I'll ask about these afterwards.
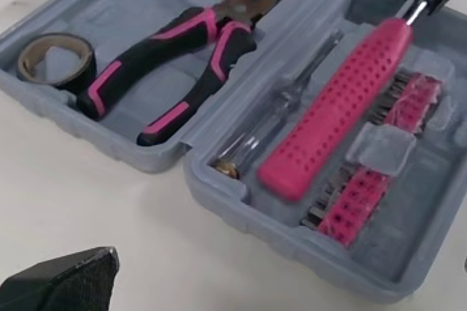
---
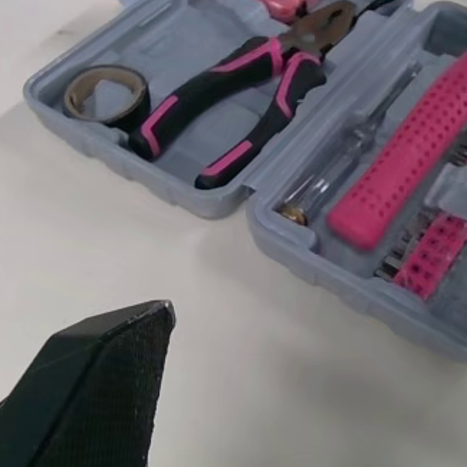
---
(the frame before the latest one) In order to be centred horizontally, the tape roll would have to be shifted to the right.
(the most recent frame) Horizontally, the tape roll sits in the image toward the left.
